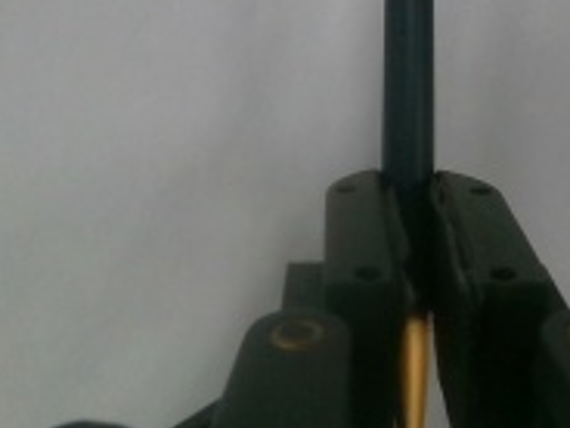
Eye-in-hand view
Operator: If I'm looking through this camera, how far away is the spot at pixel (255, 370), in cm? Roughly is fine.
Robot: 7 centimeters
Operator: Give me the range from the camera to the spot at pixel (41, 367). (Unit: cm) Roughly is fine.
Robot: 14 centimeters
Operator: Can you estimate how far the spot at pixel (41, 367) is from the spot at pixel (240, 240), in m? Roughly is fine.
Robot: 0.05 meters
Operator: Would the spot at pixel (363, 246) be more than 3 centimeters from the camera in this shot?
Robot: Yes
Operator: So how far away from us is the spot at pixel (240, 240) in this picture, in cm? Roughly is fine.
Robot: 14 centimeters
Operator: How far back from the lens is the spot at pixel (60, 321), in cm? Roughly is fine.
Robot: 14 centimeters
